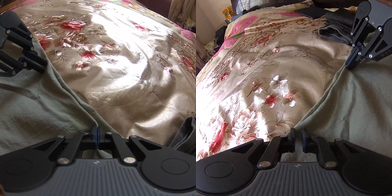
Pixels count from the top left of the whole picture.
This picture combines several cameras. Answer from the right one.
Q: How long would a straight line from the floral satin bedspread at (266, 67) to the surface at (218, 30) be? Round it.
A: approx. 163 cm
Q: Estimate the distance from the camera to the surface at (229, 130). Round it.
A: approx. 23 cm
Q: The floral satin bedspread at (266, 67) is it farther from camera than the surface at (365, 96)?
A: yep
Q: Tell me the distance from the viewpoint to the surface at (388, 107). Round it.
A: approx. 13 cm
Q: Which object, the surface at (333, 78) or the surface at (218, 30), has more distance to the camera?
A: the surface at (218, 30)
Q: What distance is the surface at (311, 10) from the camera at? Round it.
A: approx. 52 cm
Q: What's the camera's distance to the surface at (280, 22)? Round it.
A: approx. 52 cm
